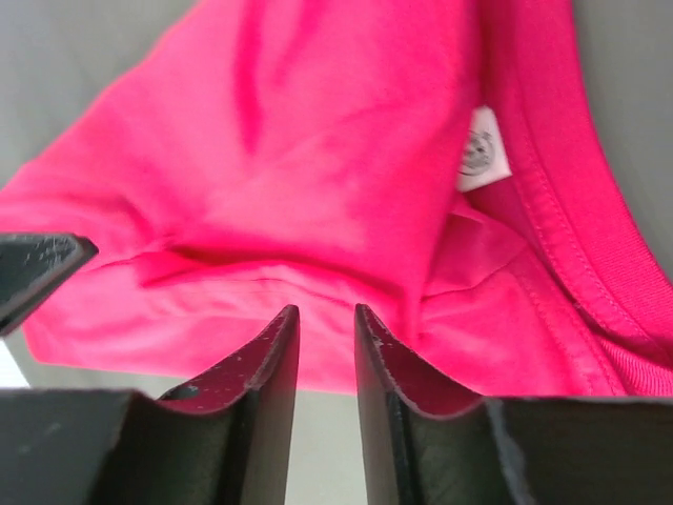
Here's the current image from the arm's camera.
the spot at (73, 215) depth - 32.4 cm
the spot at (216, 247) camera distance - 23.8 cm
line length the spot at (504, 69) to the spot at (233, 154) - 12.9 cm
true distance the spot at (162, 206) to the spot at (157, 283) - 4.9 cm
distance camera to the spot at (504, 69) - 13.7 cm
